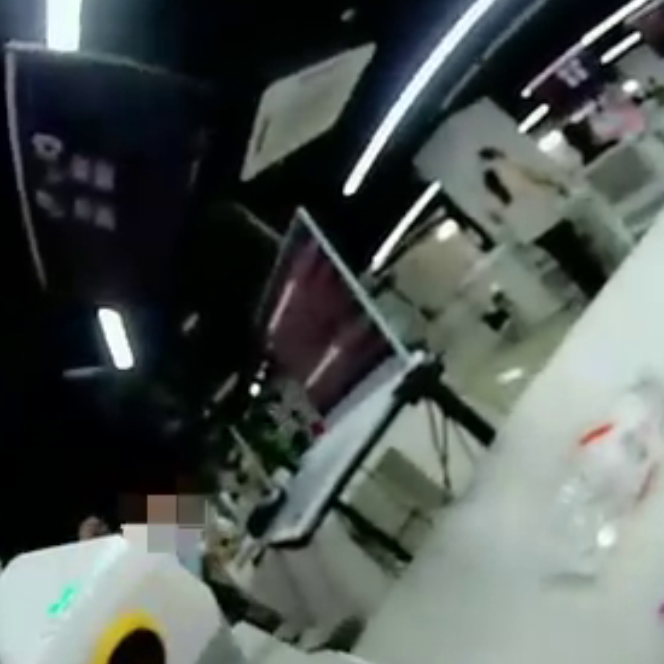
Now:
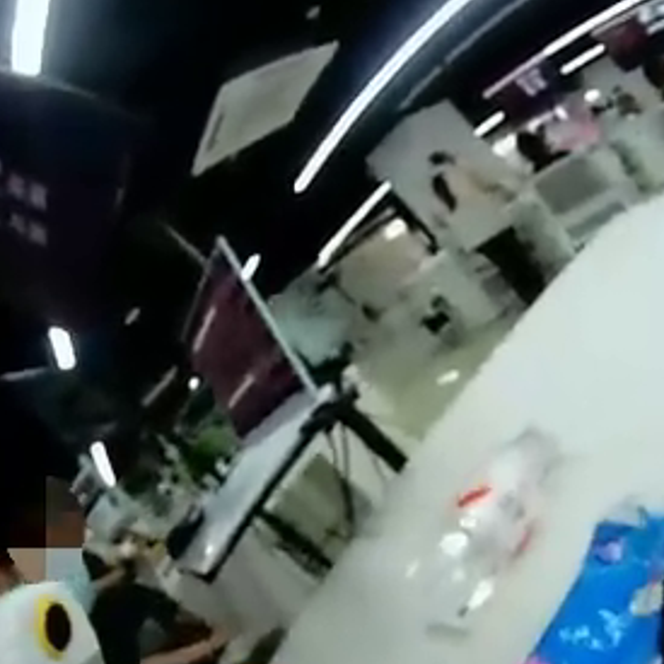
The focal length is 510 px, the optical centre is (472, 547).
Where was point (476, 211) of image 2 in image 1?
[531, 204]
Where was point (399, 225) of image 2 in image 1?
[450, 226]
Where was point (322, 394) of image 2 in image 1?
[414, 358]
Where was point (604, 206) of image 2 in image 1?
[657, 195]
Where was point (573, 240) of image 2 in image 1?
[631, 228]
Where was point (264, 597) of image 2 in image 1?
[337, 589]
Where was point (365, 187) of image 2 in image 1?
[414, 188]
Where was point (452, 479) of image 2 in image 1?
[553, 440]
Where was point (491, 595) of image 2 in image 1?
[617, 537]
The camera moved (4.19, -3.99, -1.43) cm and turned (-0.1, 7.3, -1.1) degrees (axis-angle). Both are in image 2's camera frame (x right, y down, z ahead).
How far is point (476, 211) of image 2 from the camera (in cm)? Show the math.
In image 1: (531, 204)
Lens distortion: too large to triangulate
Depth by eye ≈ 269.9 cm
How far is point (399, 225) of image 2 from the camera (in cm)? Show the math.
In image 1: (450, 226)
Lens distortion: too large to triangulate
Depth by eye ≈ 409.8 cm
